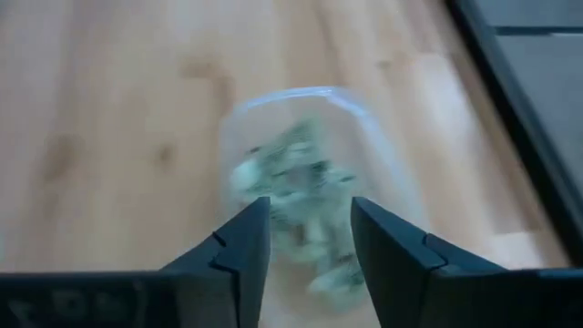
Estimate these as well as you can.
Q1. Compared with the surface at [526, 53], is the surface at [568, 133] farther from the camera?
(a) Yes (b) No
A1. b

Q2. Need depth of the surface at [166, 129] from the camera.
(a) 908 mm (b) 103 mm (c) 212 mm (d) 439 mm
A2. c

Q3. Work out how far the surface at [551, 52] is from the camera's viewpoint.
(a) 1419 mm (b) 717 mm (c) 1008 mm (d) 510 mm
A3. a

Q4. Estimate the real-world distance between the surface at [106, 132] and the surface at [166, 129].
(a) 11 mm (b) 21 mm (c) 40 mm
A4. c

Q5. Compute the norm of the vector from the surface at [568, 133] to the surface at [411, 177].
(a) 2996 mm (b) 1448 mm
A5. b

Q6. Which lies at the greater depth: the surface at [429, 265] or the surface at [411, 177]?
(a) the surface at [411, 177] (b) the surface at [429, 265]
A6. a

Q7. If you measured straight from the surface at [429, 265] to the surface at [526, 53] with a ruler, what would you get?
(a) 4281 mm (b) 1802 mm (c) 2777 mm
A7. b

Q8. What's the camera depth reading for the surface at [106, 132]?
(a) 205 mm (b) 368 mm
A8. a

